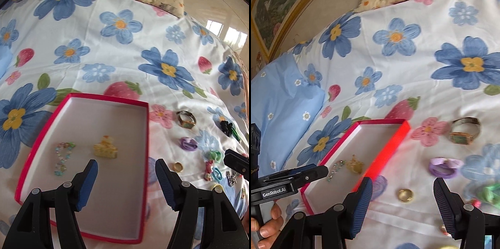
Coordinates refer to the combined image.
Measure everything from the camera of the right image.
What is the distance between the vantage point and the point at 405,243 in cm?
13.0

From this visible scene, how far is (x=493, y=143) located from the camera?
170 mm

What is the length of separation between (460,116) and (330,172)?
1.152 ft

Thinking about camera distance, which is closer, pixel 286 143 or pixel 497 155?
pixel 497 155

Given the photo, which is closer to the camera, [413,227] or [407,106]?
[413,227]

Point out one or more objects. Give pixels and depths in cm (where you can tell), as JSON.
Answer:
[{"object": "purple hair tie", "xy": [443, 167]}, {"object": "gold watch", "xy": [465, 132], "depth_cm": 21.9}, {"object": "blue pillow", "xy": [271, 104]}, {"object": "box", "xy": [389, 146], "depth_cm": 27.3}, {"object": "green scrunchie", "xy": [499, 192], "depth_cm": 10.9}, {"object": "gold ring", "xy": [405, 195]}]

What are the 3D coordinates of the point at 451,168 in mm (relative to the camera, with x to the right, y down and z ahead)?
(110, 63, 181)

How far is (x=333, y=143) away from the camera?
0.471 metres

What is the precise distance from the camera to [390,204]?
19.4 cm

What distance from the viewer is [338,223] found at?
0.060 meters

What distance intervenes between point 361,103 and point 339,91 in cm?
24.2

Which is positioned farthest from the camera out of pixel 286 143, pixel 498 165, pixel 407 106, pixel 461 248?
pixel 286 143

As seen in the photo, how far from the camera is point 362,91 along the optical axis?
0.614m

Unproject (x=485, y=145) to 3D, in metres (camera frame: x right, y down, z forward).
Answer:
(0.174, 0.029, 0.176)

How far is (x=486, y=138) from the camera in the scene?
183 millimetres

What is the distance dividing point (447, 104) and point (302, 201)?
0.447m

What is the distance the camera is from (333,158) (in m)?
0.414

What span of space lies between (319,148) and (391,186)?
0.376 m
